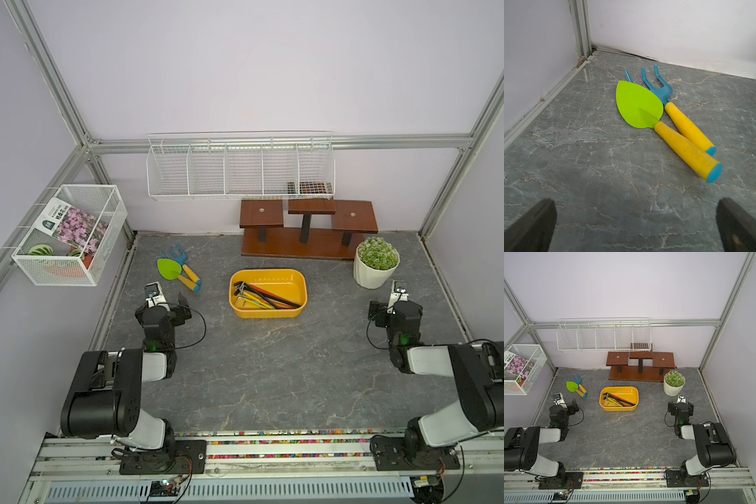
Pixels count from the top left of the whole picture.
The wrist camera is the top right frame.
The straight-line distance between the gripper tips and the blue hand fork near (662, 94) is nine inches.
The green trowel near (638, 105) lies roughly eight inches from the fingertips.
